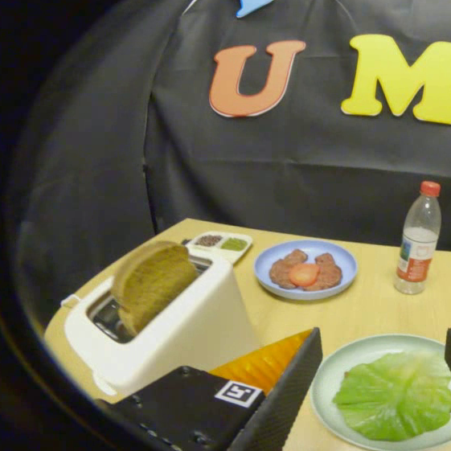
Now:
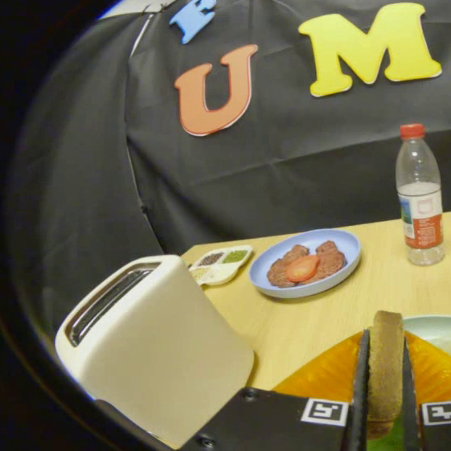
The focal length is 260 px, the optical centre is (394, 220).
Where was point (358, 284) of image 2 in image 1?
[351, 298]
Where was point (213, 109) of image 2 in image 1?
[244, 94]
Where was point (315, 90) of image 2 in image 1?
[346, 107]
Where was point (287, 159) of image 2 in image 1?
[300, 165]
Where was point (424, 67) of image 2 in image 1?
[449, 114]
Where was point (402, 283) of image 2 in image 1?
[385, 305]
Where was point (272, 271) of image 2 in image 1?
[275, 269]
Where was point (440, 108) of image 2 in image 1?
[450, 155]
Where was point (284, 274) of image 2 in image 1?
[287, 276]
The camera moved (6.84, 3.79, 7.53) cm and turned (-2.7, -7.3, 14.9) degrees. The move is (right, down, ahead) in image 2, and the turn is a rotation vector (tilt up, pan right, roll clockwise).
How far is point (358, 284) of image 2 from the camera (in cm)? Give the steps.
In image 1: (351, 298)
Lens distortion: too large to triangulate
Depth: about 36.9 cm
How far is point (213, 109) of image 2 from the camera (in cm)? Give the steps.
In image 1: (244, 94)
Lens distortion: too large to triangulate
Depth: about 55.9 cm
